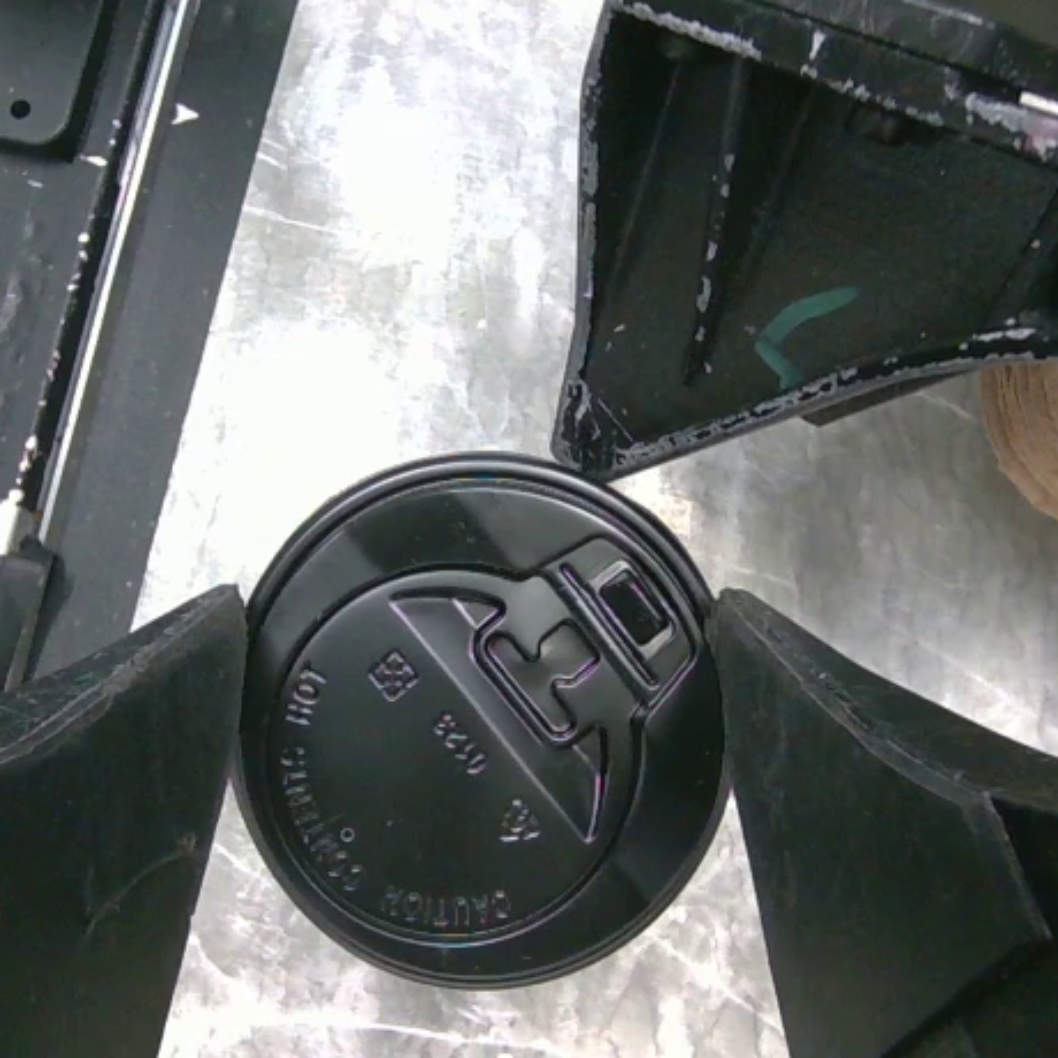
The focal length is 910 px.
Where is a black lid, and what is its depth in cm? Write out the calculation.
Pixel: (481, 771)
Edges: (480, 454), (480, 985)
Apparent size = 985 - 454 = 531 px
Real size ~ 8.5 cm
Depth = focal length * real size / apparent size = 910 * 8.5 / 531 = 14.6 cm
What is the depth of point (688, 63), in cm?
12.3
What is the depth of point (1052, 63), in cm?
10.0
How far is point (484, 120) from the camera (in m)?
0.28
